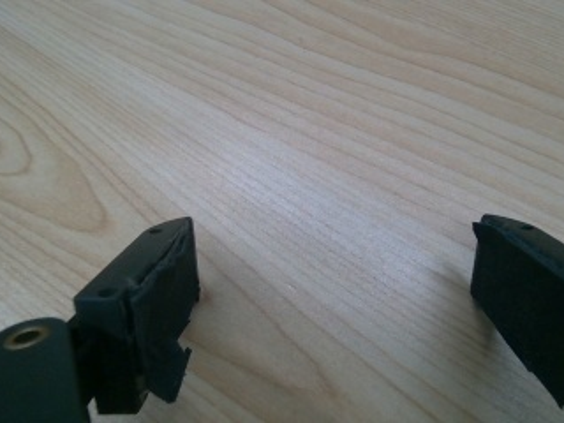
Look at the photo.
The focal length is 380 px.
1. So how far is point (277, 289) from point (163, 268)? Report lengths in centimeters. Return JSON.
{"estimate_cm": 4.2}
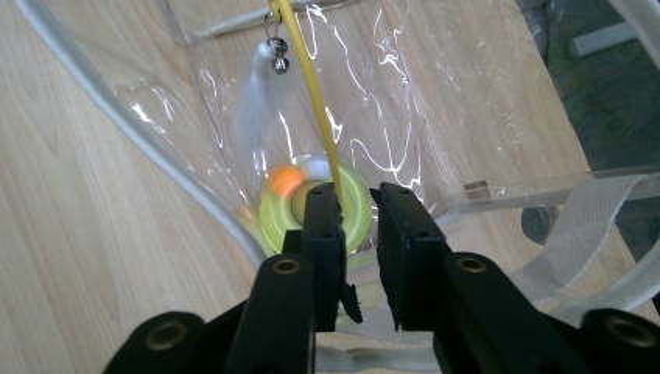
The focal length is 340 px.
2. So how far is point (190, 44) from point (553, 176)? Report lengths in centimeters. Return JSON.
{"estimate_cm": 38.8}
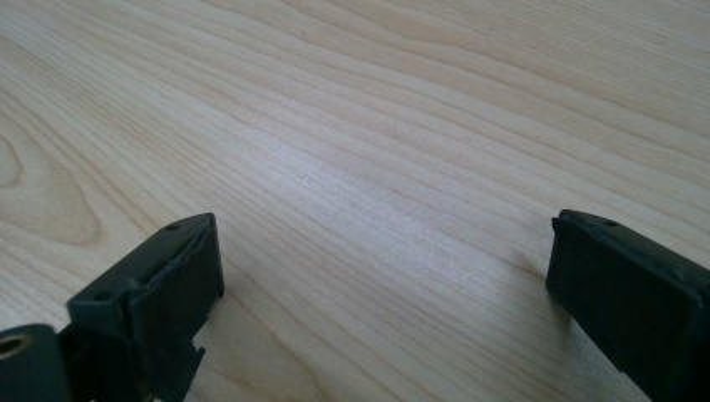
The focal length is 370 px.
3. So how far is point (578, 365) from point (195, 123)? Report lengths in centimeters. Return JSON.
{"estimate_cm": 13.7}
